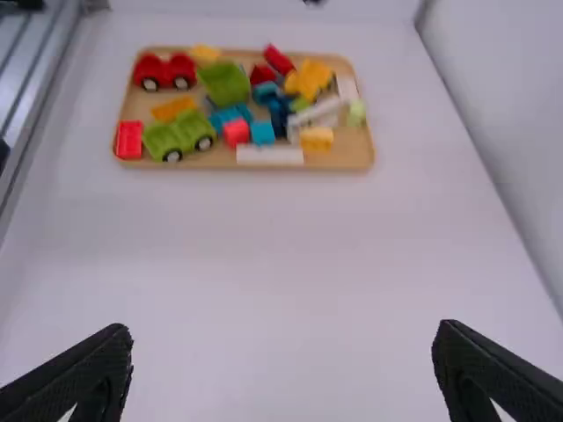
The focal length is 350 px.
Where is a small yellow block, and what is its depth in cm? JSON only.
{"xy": [317, 137], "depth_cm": 49.2}
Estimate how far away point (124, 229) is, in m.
0.42
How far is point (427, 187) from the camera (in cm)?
51.0
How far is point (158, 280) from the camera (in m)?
0.40
